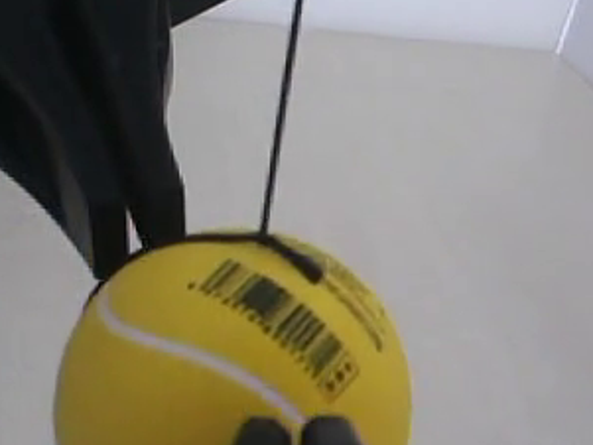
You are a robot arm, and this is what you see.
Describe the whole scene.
A yellow ball with a curved white line and a printed black barcode fills the lower part of the view. A thin black cord runs up from the top of the ball, and dark gripper-like parts reach in from the upper left. The background is a plain, pale grey surface.
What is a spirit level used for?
A spirit level is used to check whether a surface is perfectly horizontal or vertical.
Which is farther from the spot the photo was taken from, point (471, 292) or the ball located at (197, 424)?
point (471, 292)
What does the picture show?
It shows a close-up of a yellow ball with a barcode and a white curved line, with a black cord and dark gripper parts against a pale background.
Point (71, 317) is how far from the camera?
47.9 centimetres
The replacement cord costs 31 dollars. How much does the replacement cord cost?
The replacement cord costs 31 dollars.
